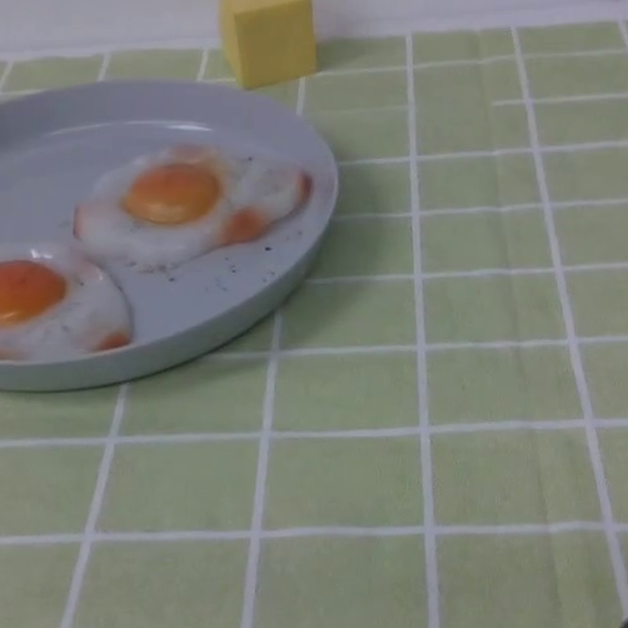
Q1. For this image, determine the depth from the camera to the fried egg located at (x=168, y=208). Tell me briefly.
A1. Roughly 17 in from the viewpoint.

